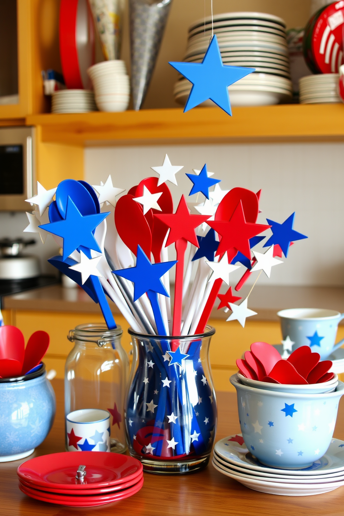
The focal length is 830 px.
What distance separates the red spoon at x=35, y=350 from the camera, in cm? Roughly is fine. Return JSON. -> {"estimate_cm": 140}
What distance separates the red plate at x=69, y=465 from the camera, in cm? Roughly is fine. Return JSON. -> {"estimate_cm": 125}
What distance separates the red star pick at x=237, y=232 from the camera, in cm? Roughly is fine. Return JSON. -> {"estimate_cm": 121}
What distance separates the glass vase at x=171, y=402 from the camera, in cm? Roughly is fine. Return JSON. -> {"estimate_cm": 124}
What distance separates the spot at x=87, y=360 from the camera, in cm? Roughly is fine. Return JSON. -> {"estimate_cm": 135}
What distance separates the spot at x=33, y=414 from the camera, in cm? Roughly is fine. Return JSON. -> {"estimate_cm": 132}
